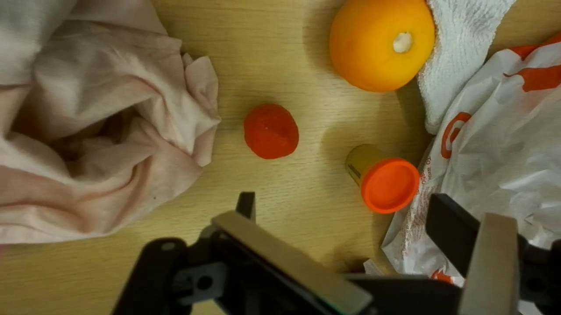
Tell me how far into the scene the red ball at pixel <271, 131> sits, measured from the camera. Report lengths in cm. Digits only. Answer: 23.9
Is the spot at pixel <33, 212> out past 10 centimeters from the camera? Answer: Yes.
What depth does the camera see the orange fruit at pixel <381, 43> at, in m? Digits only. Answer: 0.210
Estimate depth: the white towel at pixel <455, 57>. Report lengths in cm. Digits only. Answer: 25.9
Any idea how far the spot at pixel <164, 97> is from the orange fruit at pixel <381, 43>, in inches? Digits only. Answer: 5.7
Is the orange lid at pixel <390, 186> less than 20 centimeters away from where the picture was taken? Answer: No.
